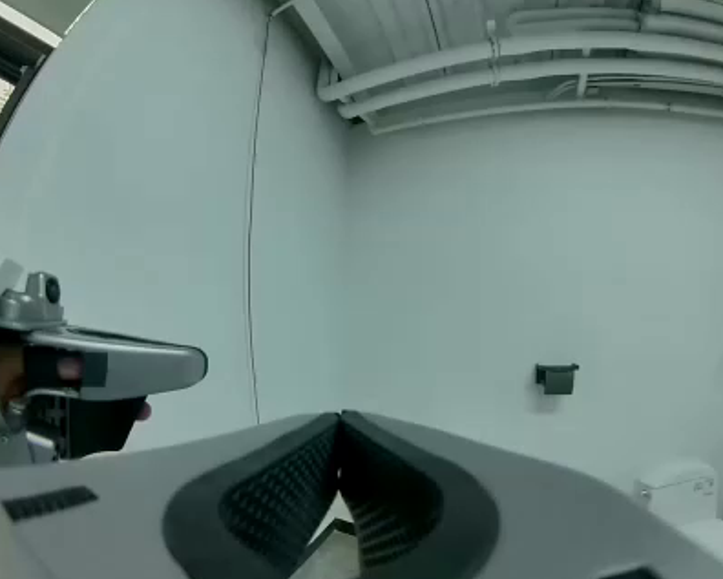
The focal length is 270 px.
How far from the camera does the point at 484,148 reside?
145.8cm

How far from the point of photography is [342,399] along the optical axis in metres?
1.58

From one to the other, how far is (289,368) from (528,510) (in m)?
1.21

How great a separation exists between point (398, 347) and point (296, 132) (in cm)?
126.8

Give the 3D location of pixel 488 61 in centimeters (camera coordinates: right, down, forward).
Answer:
(79.3, -137.4, 129.8)

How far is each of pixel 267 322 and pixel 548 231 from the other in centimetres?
142.4

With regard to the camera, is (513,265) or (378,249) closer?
(513,265)

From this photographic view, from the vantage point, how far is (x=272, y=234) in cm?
109.2

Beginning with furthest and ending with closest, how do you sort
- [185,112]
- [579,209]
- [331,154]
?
[331,154] → [579,209] → [185,112]

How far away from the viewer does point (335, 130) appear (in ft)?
5.41

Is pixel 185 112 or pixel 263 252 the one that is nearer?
pixel 185 112

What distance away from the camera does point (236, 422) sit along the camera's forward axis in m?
0.87

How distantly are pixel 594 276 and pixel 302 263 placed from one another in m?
1.44

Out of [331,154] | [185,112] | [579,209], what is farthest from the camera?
[331,154]

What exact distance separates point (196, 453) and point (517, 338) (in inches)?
57.62

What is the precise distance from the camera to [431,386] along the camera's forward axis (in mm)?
1394

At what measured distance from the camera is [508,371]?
125.3 centimetres

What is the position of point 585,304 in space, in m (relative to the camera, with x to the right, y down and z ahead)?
(1.089, 0.079, 1.146)

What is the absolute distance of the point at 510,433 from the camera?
47.06 inches

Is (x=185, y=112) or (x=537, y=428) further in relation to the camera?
(x=537, y=428)

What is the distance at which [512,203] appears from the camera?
4.454 feet

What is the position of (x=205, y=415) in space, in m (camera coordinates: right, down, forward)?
(-0.490, 0.406, 0.758)

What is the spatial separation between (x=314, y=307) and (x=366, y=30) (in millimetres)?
1700
